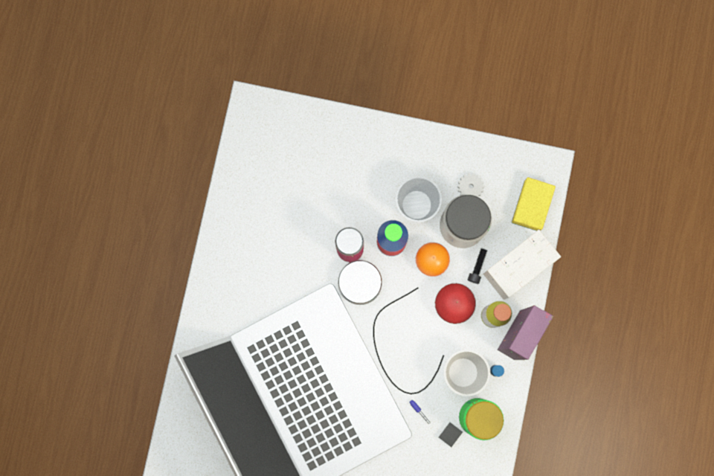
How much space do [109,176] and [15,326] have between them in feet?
1.552

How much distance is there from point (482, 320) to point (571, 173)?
3.227 ft

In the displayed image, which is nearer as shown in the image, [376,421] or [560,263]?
[376,421]

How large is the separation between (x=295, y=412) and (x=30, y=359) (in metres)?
1.123

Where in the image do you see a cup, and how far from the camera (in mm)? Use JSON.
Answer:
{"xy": [466, 372], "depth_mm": 2068}

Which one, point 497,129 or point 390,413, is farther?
point 497,129

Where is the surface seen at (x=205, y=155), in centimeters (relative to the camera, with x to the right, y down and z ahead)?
(-41.2, -22.6, 294.6)

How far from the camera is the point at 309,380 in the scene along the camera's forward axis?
2.060m

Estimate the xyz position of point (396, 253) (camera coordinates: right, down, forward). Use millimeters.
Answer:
(76, 30, 2062)

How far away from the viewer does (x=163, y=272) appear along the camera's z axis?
291.0cm

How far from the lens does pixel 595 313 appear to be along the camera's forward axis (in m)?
2.890

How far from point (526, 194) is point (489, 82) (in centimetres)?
95.8

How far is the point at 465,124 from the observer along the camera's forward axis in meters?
2.952

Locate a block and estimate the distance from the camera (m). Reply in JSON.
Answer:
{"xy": [450, 434], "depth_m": 2.043}

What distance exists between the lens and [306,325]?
6.800 feet

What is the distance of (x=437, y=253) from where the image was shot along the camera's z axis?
6.689 ft

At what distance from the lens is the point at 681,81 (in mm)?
2963

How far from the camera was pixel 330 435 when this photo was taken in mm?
2047

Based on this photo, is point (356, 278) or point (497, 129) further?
point (497, 129)
